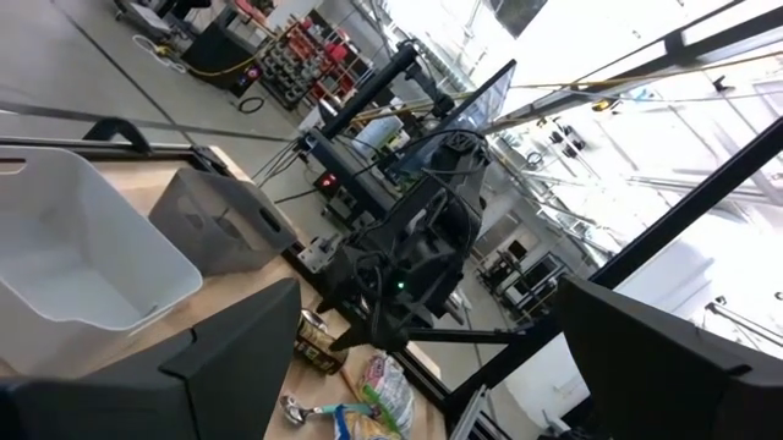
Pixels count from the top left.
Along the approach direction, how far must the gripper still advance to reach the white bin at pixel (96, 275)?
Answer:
26.0 cm.
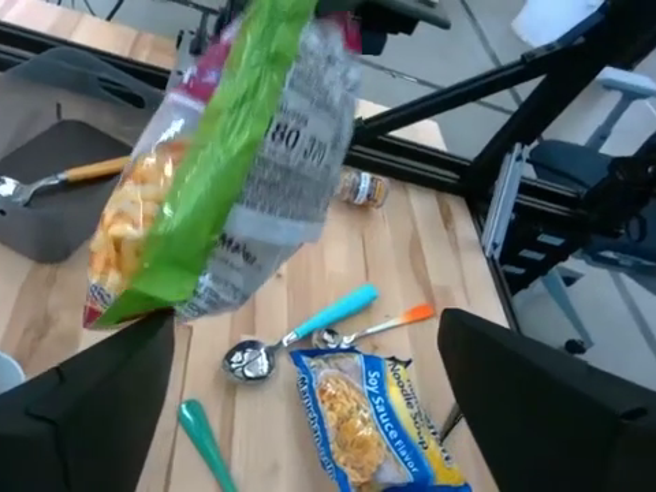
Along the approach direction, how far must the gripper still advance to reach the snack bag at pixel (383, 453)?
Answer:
15.7 cm.
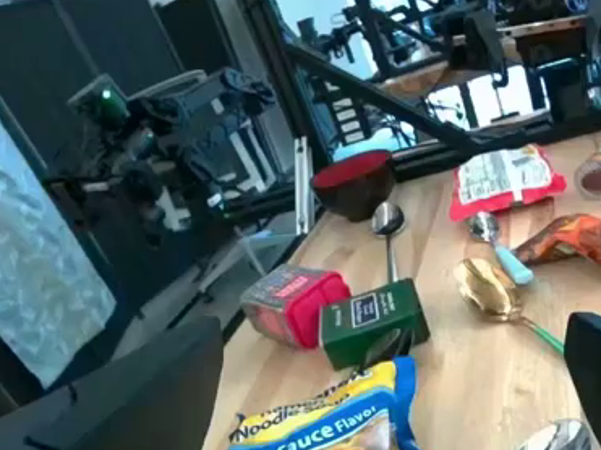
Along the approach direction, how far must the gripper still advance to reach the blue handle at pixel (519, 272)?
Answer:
28.6 cm.
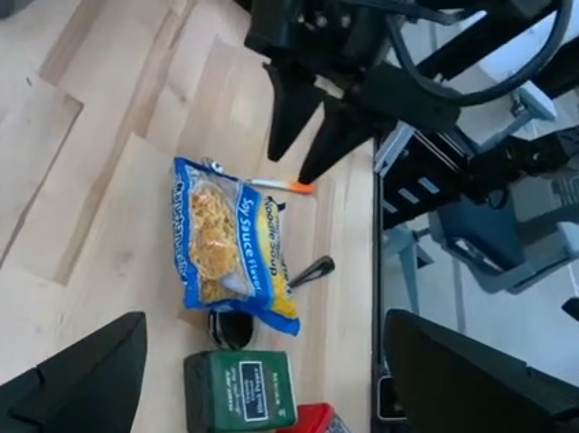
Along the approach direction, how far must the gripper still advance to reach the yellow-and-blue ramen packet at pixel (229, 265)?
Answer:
21.8 cm.
